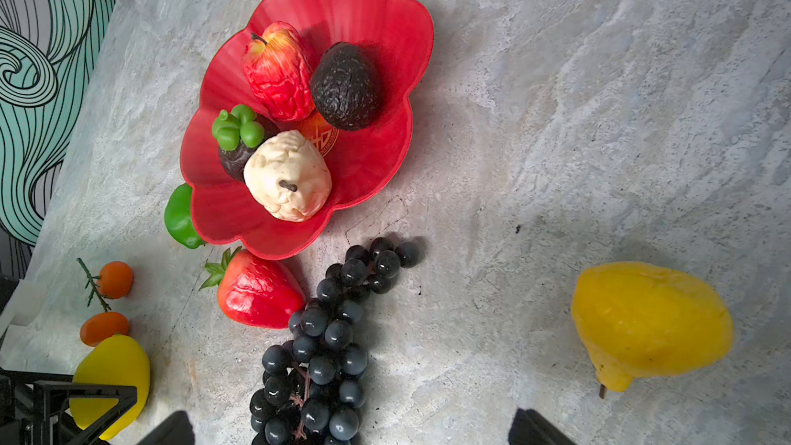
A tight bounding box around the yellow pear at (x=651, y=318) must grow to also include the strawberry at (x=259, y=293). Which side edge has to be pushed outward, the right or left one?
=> Left.
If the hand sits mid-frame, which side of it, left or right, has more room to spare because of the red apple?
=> Right.
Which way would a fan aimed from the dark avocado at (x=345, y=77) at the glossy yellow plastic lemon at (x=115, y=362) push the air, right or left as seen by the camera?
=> Left.
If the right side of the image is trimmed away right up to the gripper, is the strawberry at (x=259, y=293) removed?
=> No.
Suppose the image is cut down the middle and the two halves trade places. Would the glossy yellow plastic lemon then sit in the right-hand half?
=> Yes.
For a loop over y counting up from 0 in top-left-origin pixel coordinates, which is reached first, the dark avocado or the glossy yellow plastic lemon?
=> The dark avocado.
